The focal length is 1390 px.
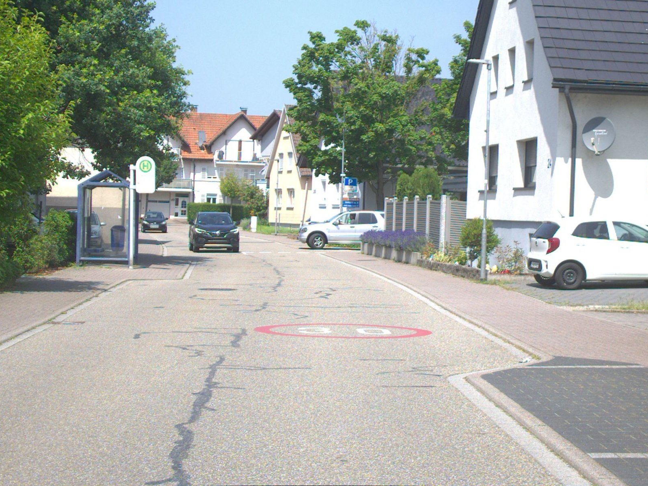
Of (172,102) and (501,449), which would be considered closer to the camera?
(501,449)

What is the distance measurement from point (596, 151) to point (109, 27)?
14.2 m

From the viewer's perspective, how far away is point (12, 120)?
2448 centimetres

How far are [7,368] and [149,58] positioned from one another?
29.9 m

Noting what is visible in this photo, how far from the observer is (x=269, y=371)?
45.3 ft

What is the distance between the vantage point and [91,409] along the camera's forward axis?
35.9 feet

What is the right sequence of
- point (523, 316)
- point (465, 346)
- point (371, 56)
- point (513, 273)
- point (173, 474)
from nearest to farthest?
point (173, 474)
point (465, 346)
point (523, 316)
point (513, 273)
point (371, 56)

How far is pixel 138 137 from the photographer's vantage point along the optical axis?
137ft

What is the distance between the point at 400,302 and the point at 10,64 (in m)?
7.84

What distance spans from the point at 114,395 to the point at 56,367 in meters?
2.27

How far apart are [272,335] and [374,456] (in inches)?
353

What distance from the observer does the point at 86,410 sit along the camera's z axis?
35.7ft

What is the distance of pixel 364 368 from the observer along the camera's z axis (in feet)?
46.8

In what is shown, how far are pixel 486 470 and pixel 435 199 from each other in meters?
37.2

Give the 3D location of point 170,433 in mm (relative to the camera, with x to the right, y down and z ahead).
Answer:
(-1084, 1343, 9821)

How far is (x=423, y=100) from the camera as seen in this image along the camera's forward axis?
67395 mm

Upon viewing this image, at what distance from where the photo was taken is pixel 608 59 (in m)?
31.2

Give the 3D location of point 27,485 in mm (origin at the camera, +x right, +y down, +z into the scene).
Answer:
(-1691, 1376, 7897)

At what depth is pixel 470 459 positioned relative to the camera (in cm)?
900

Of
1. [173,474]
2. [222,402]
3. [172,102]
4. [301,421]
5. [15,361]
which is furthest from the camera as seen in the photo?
[172,102]

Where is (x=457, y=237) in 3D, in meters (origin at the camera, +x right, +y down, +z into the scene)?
(3.92, -0.15, 40.87)

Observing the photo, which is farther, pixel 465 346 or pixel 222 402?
pixel 465 346

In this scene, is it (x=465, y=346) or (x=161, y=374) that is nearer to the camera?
(x=161, y=374)
